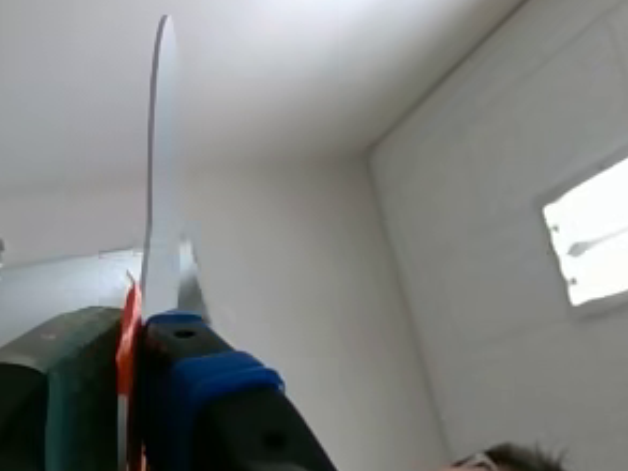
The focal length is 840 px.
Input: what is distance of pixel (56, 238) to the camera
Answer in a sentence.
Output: Looking through the camera, pixel (56, 238) is about 2.36 metres away.
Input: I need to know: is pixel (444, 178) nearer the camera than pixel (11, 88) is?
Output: no
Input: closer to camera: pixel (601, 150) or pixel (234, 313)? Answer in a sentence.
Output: Out of pixel (601, 150) and pixel (234, 313), closest to the camera is pixel (601, 150).
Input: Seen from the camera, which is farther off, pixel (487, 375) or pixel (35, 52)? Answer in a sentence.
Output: Looking at pixel (487, 375) and pixel (35, 52), the one further back is pixel (487, 375).
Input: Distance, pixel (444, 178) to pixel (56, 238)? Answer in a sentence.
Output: From pixel (444, 178) to pixel (56, 238) it is 1.10 metres.
